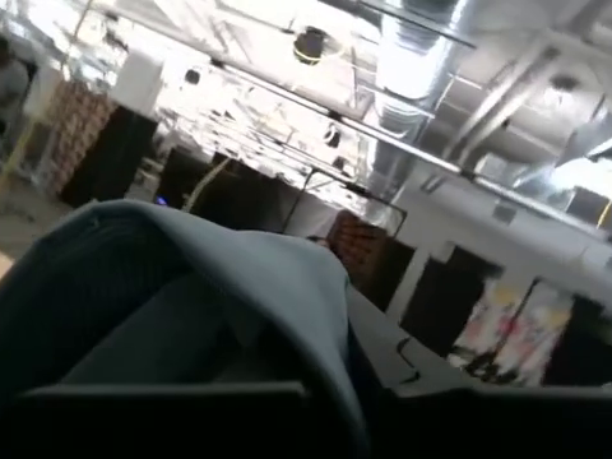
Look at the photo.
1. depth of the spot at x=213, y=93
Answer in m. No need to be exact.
4.2 metres
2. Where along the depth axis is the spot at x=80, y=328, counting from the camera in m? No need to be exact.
0.1 metres
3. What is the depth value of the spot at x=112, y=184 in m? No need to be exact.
3.8 metres
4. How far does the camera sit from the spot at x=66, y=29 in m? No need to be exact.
3.9 metres
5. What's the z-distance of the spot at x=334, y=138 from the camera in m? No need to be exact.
4.2 metres
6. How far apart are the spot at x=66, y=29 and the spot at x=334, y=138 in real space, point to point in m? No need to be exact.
2.8 metres
